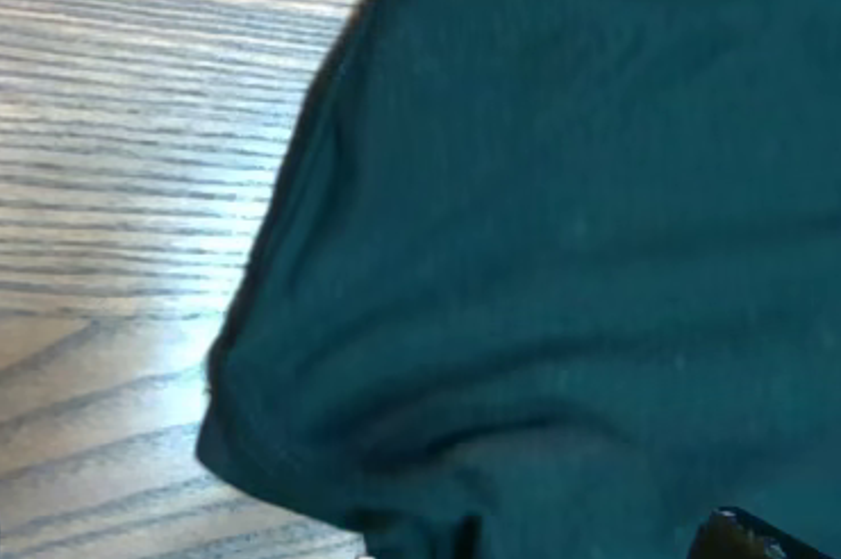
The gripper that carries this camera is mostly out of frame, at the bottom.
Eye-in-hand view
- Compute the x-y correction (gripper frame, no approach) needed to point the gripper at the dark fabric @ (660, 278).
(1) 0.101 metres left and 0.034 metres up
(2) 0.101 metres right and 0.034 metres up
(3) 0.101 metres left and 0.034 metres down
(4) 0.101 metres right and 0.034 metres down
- (4) 0.101 metres right and 0.034 metres down
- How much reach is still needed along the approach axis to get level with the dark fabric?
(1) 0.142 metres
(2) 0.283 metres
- (1) 0.142 metres
